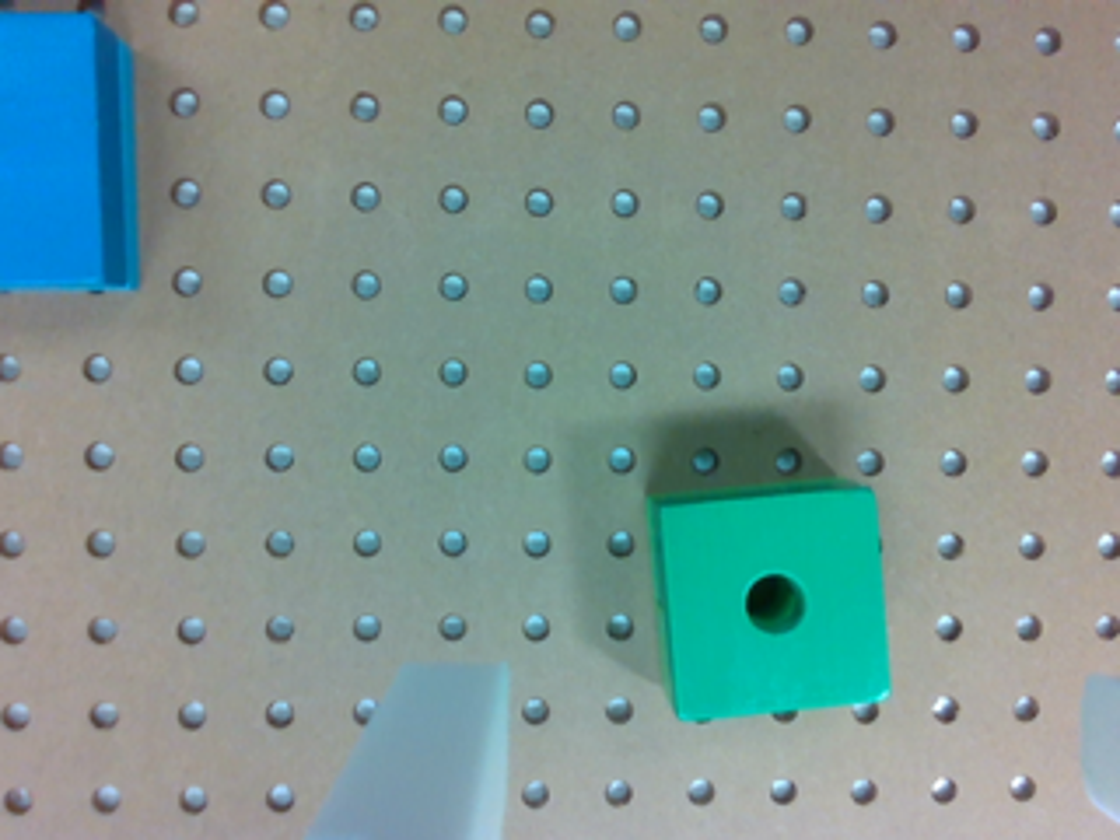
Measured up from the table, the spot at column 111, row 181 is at 2 cm.
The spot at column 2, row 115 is 3 cm above the table.
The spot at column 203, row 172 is 0 cm above the table.
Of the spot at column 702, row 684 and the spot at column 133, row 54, the spot at column 702, row 684 is higher.
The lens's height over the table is 31 cm.
